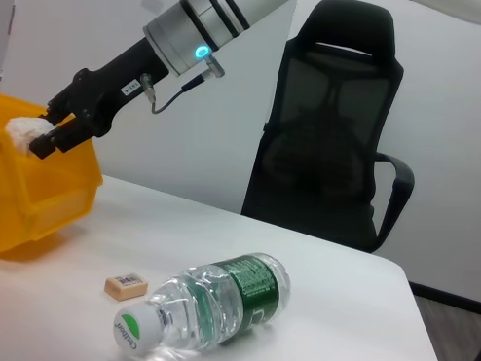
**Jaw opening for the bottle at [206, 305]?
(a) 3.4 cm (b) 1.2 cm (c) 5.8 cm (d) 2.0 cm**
c

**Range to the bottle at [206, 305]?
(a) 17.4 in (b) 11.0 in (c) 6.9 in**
a

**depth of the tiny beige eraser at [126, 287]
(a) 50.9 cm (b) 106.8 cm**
a

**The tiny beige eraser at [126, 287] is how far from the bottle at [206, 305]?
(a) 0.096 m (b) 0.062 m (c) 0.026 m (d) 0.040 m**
a

